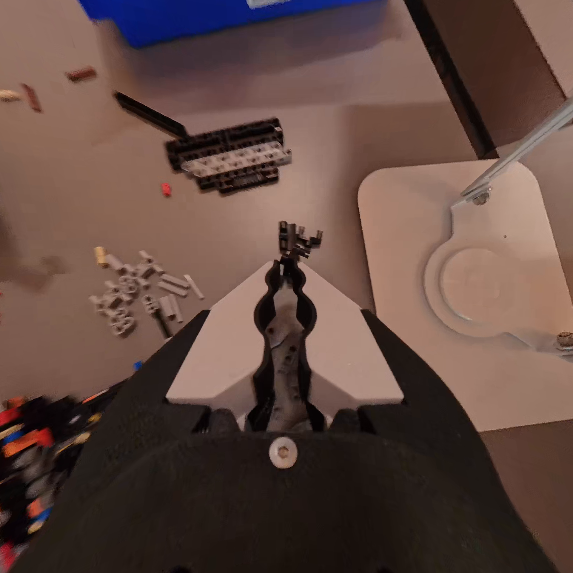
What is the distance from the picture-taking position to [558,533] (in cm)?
18.2

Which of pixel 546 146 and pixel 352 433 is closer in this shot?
pixel 352 433

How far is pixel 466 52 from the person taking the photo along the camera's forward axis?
243 millimetres

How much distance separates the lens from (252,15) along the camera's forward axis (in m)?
0.229

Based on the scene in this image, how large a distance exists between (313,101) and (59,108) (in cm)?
23.3

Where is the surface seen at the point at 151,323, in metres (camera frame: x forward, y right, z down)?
(0.195, -0.110, 0.030)

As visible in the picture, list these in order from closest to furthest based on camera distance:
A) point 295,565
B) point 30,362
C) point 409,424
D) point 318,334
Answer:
point 295,565
point 409,424
point 318,334
point 30,362

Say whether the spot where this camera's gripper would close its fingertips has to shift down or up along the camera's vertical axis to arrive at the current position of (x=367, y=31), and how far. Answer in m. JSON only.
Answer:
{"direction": "up", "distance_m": 0.242}

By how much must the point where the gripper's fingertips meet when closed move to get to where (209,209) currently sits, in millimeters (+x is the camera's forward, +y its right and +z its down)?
(59, -68, -53)

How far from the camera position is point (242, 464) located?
0.048 meters

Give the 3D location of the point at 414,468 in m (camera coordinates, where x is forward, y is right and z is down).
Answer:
(0.047, 0.025, 0.036)

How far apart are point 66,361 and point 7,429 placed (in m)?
0.048

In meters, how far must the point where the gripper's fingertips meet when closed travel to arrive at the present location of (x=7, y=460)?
0.219

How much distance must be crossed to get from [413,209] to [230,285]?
174 millimetres

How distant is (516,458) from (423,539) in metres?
0.238

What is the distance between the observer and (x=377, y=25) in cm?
24.4

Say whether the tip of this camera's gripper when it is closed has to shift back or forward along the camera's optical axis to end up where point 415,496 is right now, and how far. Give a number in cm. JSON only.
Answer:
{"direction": "back", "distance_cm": 10.9}

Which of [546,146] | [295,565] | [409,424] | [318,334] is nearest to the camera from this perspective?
[295,565]

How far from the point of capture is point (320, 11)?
0.243 meters

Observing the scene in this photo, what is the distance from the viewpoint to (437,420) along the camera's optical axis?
0.059m

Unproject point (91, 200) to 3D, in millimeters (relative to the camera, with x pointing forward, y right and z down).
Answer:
(208, -169, -74)

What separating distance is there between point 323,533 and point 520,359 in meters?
0.244

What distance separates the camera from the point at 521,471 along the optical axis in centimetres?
18.8

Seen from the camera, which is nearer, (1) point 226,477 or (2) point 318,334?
(1) point 226,477

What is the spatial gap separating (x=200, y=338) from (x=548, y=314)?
27.7cm

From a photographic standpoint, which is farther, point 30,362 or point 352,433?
point 30,362

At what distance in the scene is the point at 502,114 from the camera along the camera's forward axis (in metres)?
0.235
